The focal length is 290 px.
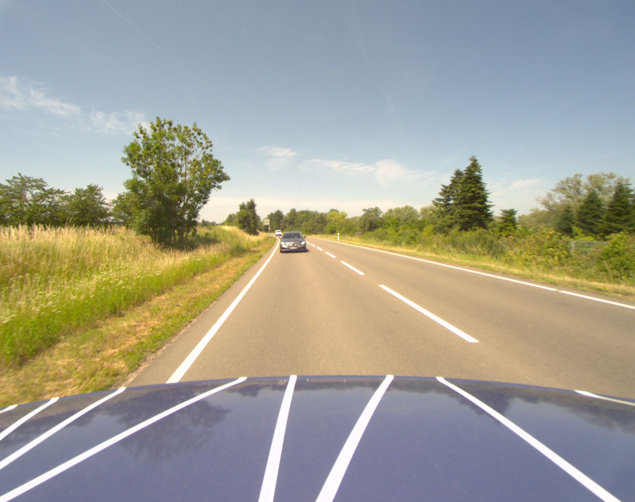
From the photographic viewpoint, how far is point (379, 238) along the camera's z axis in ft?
109

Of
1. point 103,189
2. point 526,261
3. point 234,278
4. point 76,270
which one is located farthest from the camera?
point 103,189

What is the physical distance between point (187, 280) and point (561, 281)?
11.5 metres

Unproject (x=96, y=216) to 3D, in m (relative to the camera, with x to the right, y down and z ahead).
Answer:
(-24.99, -3.81, 29.94)

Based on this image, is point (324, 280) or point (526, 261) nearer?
point (324, 280)

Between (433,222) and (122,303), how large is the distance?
83992 mm

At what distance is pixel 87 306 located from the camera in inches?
205

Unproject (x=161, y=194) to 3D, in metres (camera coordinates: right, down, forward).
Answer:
(-8.40, -3.03, 14.38)

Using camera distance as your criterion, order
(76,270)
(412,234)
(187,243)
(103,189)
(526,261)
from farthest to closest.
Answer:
(103,189) → (412,234) → (187,243) → (526,261) → (76,270)

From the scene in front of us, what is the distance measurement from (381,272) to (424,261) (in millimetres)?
4194

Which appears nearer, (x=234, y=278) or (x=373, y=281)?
(x=373, y=281)

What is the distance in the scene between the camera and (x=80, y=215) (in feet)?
96.7

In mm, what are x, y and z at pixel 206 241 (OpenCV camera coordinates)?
(-8727, -714, 21458)

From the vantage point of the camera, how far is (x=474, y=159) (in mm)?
40895

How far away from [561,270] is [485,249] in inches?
170

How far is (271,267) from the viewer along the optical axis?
13.1 metres

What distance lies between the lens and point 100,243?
1031cm

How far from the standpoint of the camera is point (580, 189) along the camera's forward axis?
78218mm

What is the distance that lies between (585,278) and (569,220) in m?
52.2

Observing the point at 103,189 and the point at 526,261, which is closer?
the point at 526,261

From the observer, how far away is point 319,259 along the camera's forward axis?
15682 mm

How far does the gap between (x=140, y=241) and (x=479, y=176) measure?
41388 mm

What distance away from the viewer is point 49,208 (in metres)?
27.7
